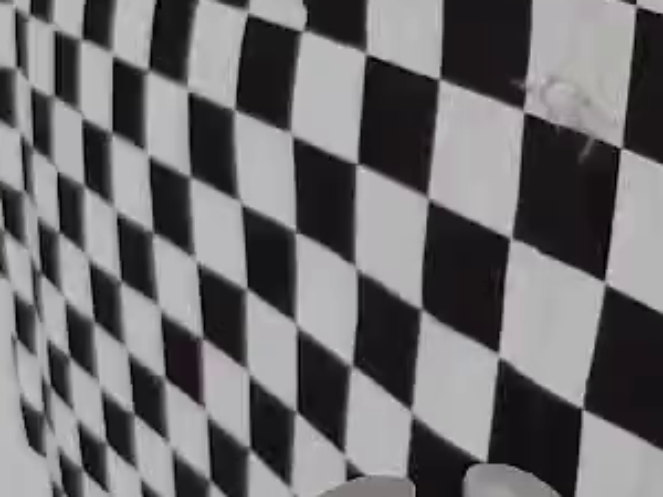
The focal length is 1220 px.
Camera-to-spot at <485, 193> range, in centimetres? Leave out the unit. 18.4
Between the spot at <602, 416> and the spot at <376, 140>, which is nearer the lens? spot at <602, 416>
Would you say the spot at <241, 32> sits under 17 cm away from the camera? No.
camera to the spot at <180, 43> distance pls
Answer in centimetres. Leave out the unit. 25.7
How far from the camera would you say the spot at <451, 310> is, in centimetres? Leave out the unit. 19.6
